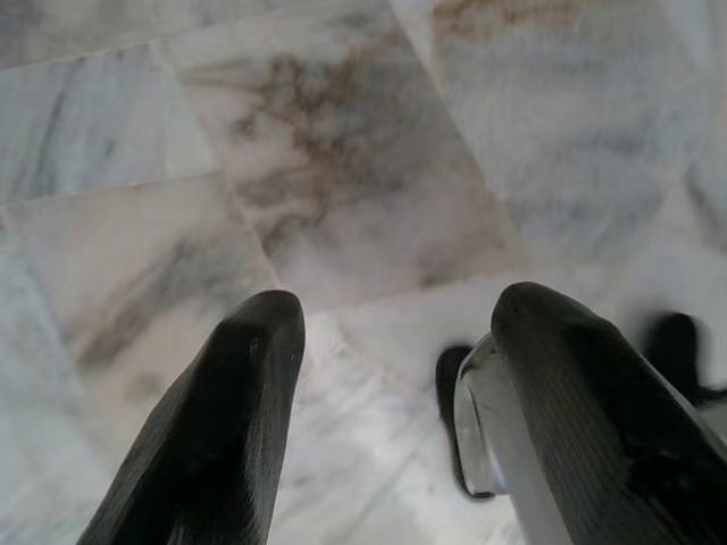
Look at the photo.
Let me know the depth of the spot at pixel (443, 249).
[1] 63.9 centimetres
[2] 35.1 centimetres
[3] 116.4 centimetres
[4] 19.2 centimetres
1
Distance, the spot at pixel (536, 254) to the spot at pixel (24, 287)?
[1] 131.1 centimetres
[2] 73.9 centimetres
2
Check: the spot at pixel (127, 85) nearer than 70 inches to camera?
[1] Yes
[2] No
1
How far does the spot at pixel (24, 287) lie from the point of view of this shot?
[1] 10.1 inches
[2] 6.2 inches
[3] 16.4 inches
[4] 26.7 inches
4
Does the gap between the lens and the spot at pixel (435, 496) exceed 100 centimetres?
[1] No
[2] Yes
1
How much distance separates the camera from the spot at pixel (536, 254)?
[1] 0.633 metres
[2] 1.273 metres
1
